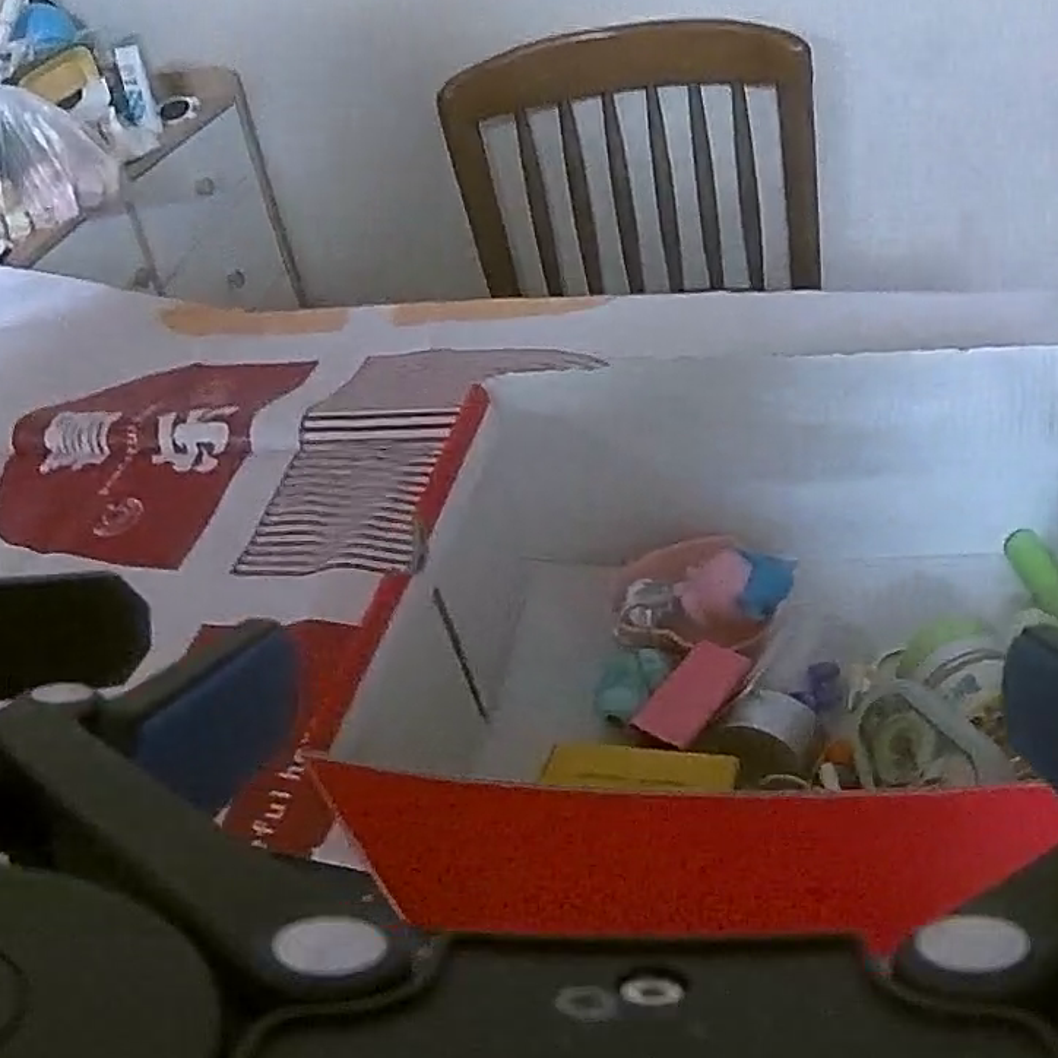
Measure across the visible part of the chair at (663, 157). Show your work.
Actual size: about 44.2 cm
Endpoints: (452, 166), (817, 152)
Apparent size = sqrt((817 - 452)^2 + (166 - 152)^2) = 365 px
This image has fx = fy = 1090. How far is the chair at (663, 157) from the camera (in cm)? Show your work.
Depth = focal length * actual size / apparent size = 1090 * 44.2 / 365 = 132.0 cm
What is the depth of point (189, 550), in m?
0.567
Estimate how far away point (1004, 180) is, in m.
1.304
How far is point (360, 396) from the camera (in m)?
0.667
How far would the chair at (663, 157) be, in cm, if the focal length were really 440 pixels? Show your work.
Depth = focal length * actual size / apparent size = 440 * 44.2 / 365 = 53.3 cm
